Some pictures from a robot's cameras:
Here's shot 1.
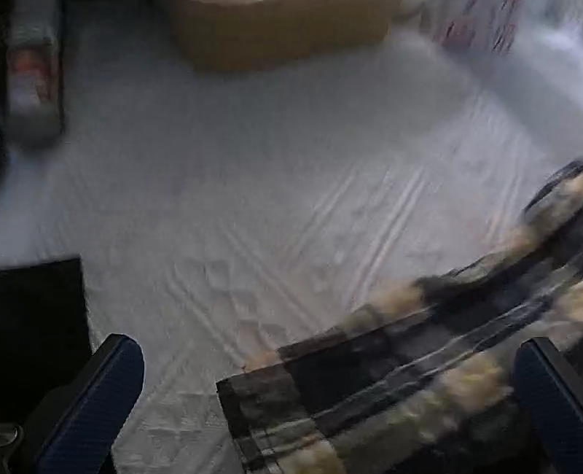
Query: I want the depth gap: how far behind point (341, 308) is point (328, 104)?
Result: 7.2cm
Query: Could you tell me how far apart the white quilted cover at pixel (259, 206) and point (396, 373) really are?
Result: 10.2cm
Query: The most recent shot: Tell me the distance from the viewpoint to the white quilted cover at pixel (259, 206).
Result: 19.3cm
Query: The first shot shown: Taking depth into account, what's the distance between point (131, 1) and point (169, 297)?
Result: 27.5cm
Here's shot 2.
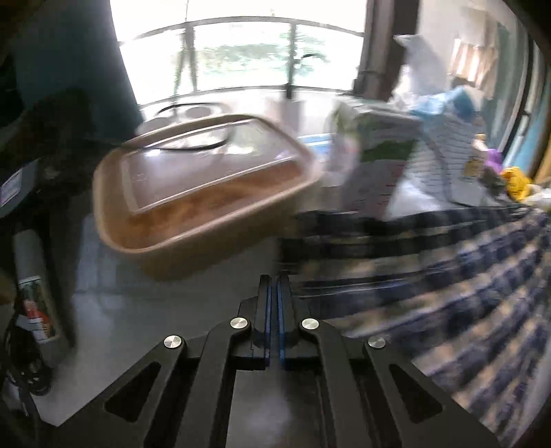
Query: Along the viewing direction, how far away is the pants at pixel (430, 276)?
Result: 13.4cm
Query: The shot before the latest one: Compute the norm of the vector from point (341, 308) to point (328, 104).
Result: 12.2cm
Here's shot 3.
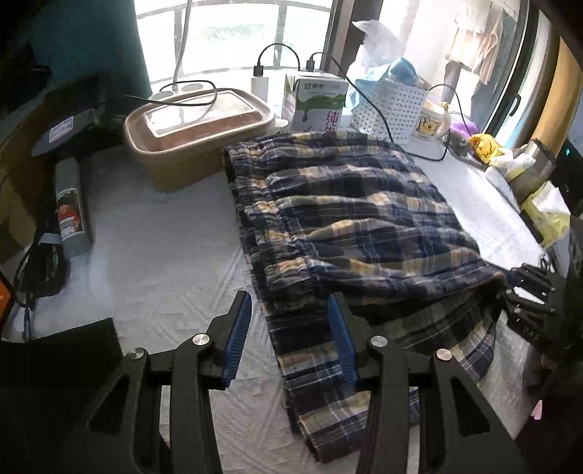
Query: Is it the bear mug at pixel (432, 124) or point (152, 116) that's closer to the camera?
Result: point (152, 116)
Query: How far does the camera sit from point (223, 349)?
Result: 7.3cm
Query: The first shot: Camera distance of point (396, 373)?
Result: 11.5cm
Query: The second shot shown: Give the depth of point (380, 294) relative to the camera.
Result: 13.0cm
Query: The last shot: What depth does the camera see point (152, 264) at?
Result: 16.0cm
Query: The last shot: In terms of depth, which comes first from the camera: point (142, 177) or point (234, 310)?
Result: point (234, 310)
